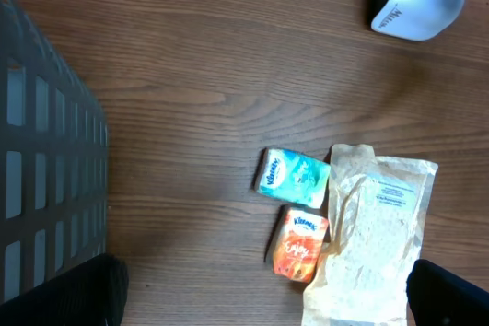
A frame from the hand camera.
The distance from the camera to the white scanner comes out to thirty-four centimetres.
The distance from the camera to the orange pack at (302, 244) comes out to thirty-three centimetres.
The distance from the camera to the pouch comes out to thirty-four centimetres.
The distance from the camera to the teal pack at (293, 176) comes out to thirty-three centimetres.
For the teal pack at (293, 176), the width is eight centimetres.
